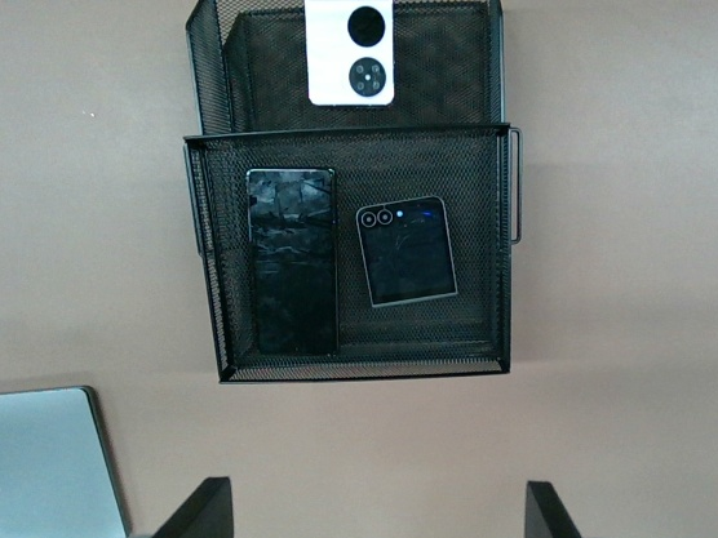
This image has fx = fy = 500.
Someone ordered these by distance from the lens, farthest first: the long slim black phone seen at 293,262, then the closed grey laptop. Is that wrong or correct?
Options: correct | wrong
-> wrong
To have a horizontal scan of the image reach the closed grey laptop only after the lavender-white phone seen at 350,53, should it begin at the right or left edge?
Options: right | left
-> right
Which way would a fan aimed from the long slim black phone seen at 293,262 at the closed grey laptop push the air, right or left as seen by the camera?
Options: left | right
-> left
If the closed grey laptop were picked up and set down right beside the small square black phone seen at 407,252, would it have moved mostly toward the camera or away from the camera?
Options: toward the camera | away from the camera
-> toward the camera
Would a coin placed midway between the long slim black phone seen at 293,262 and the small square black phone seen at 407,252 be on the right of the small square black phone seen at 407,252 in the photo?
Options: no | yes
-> no
